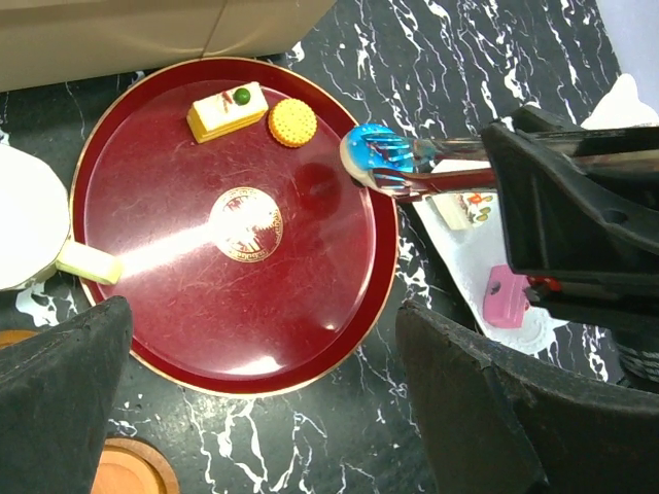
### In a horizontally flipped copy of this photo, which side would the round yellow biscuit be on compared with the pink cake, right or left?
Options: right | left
right

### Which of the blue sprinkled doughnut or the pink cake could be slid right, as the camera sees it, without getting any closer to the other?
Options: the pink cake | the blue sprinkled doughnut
the pink cake

